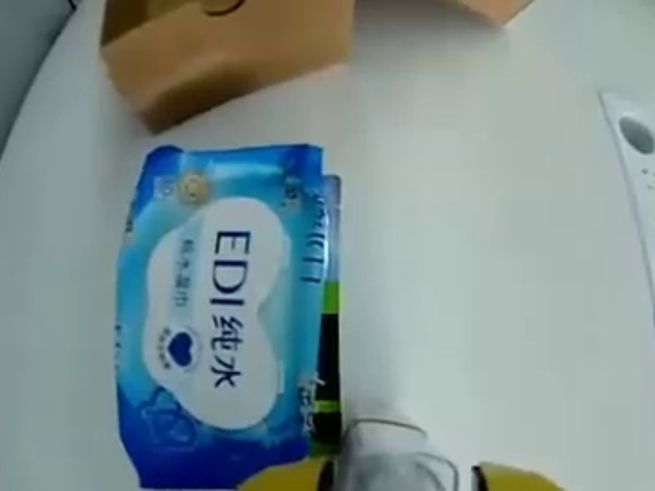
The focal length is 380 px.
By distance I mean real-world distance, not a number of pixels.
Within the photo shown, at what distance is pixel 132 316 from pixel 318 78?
0.20m

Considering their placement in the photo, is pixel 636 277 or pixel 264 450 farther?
pixel 636 277

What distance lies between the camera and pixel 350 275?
21.1 cm

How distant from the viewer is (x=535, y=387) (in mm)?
184

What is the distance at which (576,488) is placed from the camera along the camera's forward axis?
6.30 inches

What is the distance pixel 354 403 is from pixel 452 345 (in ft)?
0.20

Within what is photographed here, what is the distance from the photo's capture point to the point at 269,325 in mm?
170

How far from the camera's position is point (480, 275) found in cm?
20.6

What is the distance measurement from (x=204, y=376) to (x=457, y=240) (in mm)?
157

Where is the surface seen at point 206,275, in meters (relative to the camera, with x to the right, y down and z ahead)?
(-0.059, 0.013, 0.178)

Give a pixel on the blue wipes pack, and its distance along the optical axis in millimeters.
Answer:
(226, 284), 176 millimeters

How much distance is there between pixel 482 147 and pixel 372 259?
0.356ft

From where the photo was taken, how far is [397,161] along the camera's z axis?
0.23 m

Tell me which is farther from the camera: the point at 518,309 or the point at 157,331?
the point at 518,309

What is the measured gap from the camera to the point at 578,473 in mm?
163

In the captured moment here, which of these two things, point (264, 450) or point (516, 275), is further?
point (516, 275)

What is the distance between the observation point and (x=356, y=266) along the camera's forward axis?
21.3 centimetres

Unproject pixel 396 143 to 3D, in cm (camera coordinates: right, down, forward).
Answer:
(4.2, -6.6, 23.6)
